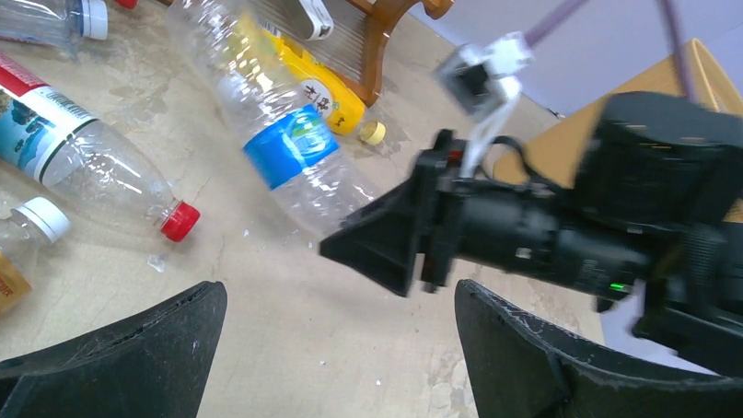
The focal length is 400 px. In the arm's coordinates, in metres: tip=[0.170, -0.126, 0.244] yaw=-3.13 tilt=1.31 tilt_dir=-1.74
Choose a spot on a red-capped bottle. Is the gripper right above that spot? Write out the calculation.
Red-capped bottle: at (64, 139)
Going straight down, the gripper lands at: (187, 348)
Gap right in the picture ≈ -0.117 m
Gap up in the picture ≈ 0.123 m
Picture right, in the arm's axes = (cos(yaw), sin(yaw)) = (cos(-3.13), sin(-3.13)) = (-1.000, -0.012)
Picture up, in the arm's axes = (-sin(yaw), cos(yaw)) = (0.012, -1.000)
Move = gap right * picture right + gap up * picture up = -0.117 * (-1.000, -0.012) + 0.123 * (0.012, -1.000) = (0.118, -0.122) m
Goal = tip + move = (0.170, -0.126) + (0.118, -0.122) = (0.288, -0.248) m
Length of the move = sqrt(0.118^2 + (-0.122)^2) = 0.170 m
Lined up (within 0.02 m)? 0.170 >= 0.02, so no
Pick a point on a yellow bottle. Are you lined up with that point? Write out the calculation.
Yellow bottle: at (317, 78)
Going straight down, the gripper lands at: (187, 348)
Gap right in the picture ≈ 0.072 m
Gap up in the picture ≈ 0.278 m
Picture right, in the arm's axes = (cos(yaw), sin(yaw)) = (cos(-3.13), sin(-3.13)) = (-1.000, -0.012)
Picture up, in the arm's axes = (-sin(yaw), cos(yaw)) = (0.012, -1.000)
Move = gap right * picture right + gap up * picture up = 0.072 * (-1.000, -0.012) + 0.278 * (0.012, -1.000) = (-0.069, -0.279) m
Goal = tip + move = (0.170, -0.126) + (-0.069, -0.279) = (0.101, -0.405) m
Length of the move = sqrt((-0.069)^2 + (-0.279)^2) = 0.287 m
Lined up (within 0.02 m)? 0.287 >= 0.02, so no
